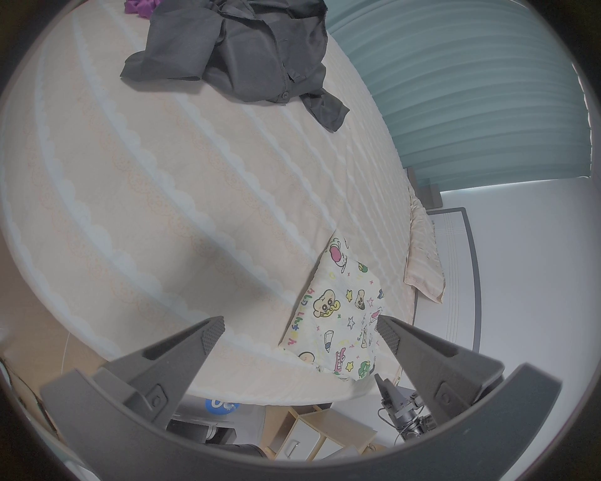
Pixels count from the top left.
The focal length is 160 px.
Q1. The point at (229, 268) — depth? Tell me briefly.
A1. 162 mm or so.

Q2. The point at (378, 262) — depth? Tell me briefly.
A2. 453 mm or so.

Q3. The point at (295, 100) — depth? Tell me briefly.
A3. 256 mm or so.

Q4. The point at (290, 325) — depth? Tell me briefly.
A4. 203 mm or so.

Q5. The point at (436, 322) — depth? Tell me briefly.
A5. 735 mm or so.

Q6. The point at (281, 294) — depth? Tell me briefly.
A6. 206 mm or so.

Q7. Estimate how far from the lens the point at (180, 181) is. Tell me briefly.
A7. 130 mm or so.

